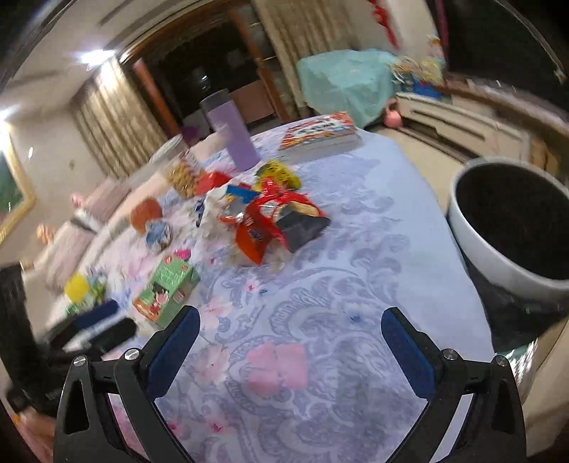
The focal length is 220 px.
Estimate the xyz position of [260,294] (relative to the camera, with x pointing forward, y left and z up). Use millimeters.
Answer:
(207, 28, -48)

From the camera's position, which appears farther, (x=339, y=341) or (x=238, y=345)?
(x=238, y=345)

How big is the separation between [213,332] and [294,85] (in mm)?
2622

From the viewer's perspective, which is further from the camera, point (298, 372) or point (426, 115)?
point (426, 115)

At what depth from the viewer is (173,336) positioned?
0.252 feet

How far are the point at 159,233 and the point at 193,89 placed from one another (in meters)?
3.637

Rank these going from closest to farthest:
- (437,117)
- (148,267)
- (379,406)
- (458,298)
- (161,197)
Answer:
1. (379,406)
2. (458,298)
3. (148,267)
4. (161,197)
5. (437,117)

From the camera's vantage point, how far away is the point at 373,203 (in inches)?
8.97

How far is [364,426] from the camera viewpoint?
0.320 ft

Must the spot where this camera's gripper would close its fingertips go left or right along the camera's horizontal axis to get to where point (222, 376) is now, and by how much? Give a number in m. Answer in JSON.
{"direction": "left", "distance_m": 0.058}

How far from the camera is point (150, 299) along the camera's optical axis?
21.4 centimetres

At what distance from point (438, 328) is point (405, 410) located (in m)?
0.061

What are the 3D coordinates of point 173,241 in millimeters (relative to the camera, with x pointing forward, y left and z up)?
(358, 211, 6)

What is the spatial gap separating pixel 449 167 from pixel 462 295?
1236mm

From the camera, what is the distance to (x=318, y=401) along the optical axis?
122 mm

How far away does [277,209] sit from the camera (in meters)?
0.196

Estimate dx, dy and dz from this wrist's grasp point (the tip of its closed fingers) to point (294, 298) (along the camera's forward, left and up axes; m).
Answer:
(0.061, -0.004, -0.011)

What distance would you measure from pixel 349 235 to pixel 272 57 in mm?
2775

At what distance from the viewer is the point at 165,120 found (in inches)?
82.93

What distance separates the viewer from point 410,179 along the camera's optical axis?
0.235 m

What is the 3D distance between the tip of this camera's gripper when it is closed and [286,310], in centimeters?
5.9

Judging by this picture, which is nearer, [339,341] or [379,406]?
[379,406]

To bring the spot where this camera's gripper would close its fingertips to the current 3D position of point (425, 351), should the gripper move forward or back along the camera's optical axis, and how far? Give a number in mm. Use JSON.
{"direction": "back", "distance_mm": 65}

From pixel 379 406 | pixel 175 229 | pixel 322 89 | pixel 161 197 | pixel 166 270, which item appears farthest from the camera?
pixel 322 89

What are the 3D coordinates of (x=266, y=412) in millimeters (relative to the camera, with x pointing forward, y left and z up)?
(125, 17, -123)

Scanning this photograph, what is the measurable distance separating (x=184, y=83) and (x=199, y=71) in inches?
12.39

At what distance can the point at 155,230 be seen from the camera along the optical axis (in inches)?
13.72
